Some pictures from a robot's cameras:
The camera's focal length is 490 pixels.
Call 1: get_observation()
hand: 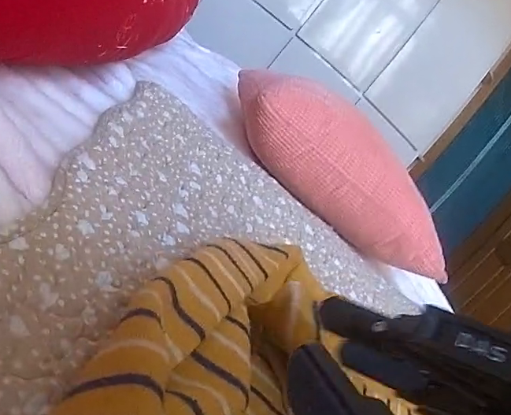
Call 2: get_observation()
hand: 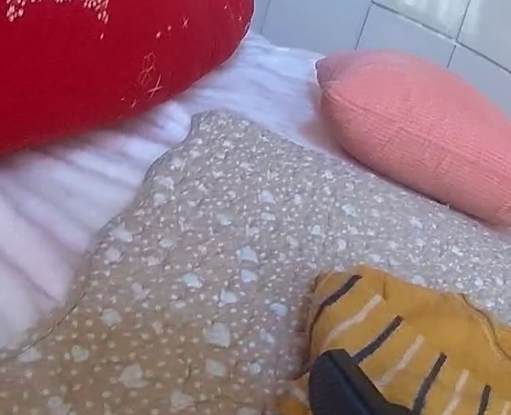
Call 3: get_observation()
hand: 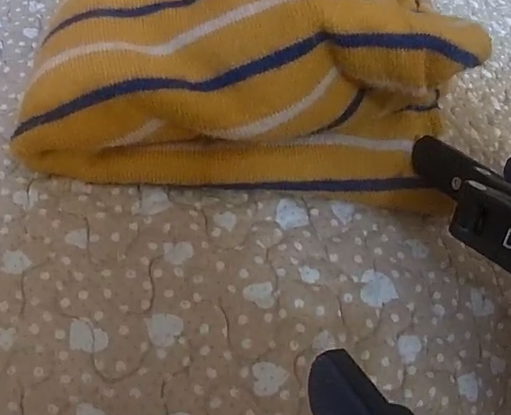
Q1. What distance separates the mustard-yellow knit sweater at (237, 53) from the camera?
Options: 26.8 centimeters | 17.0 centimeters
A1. 17.0 centimeters

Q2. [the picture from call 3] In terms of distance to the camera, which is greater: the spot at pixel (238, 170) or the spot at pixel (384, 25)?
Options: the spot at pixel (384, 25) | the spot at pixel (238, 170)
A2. the spot at pixel (238, 170)

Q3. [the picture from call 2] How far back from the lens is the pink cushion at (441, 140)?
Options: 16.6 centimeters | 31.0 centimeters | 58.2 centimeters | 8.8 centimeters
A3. 58.2 centimeters

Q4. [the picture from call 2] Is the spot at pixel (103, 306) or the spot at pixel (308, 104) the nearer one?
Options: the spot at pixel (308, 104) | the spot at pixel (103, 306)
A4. the spot at pixel (103, 306)

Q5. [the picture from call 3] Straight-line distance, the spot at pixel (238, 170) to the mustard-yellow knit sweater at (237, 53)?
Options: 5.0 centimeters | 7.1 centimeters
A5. 5.0 centimeters

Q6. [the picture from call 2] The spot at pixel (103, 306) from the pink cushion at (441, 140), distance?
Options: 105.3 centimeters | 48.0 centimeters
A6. 48.0 centimeters

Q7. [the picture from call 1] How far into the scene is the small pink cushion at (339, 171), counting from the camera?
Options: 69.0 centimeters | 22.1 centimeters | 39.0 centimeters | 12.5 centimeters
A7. 69.0 centimeters

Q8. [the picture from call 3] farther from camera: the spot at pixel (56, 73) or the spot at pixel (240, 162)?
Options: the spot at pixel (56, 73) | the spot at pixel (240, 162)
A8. the spot at pixel (240, 162)

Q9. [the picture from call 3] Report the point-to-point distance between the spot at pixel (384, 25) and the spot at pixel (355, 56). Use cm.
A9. 1.6 centimeters

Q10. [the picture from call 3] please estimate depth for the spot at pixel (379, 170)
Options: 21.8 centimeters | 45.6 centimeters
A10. 21.8 centimeters

